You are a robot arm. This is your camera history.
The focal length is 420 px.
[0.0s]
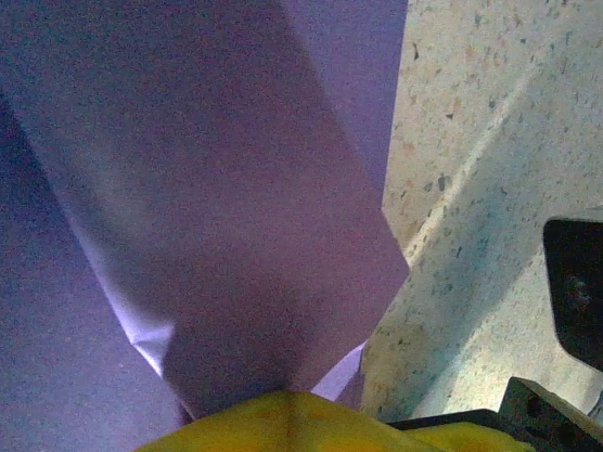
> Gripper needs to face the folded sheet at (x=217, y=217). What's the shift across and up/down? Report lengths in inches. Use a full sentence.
Depth aside, aligning with the folded sheet at (x=217, y=217) needs a move of 0.4 in to the left and 2.0 in up.
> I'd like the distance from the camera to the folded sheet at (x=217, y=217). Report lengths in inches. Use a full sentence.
The folded sheet at (x=217, y=217) appears at a camera distance of 2.4 in.
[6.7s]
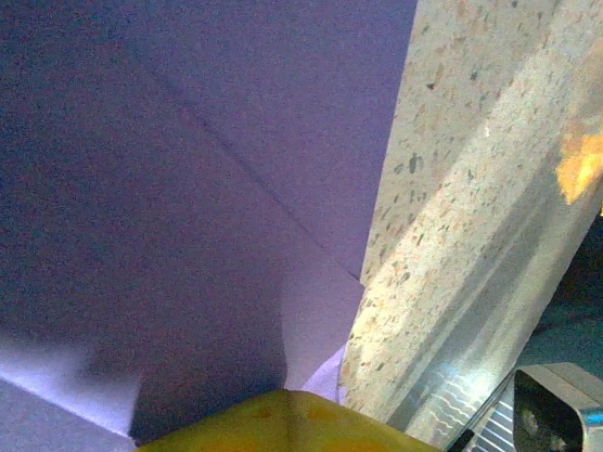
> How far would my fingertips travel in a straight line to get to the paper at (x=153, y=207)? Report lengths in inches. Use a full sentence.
From the fingertips, the distance to the paper at (x=153, y=207) comes to 2.4 in.
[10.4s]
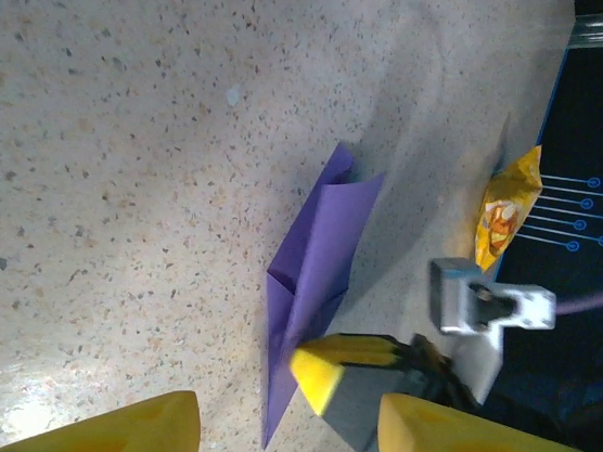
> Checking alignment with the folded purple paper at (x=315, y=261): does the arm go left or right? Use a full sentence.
From the hand's current position, the folded purple paper at (x=315, y=261) is to the right.
